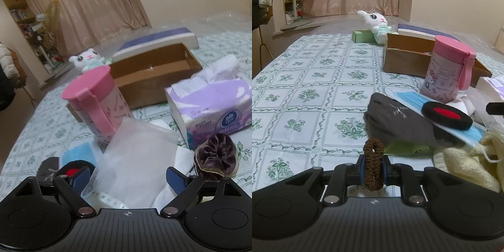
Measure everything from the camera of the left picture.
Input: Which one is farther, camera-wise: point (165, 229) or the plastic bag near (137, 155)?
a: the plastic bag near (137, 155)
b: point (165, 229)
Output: a
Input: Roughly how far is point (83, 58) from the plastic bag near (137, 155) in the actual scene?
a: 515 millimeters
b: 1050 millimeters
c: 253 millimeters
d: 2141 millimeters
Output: a
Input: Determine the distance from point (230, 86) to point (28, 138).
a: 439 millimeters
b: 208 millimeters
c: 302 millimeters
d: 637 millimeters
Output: d
